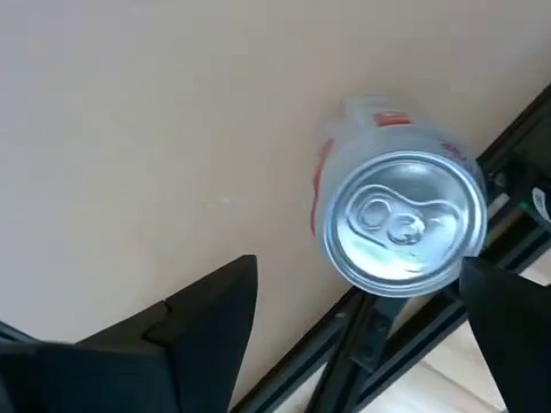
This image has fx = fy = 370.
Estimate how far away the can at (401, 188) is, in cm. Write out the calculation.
Actual size ≈ 5.9 cm
Endpoints: (347, 278), (439, 128)
Size in the image = sqrt((439 - 347)^2 + (278 - 128)^2) = 176 px
Distance from the camera = focal length * actual size / size in the image = 370 * 5.9 / 176 = 12.4 cm
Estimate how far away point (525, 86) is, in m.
0.21
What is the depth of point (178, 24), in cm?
20.9
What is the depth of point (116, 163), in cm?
24.0
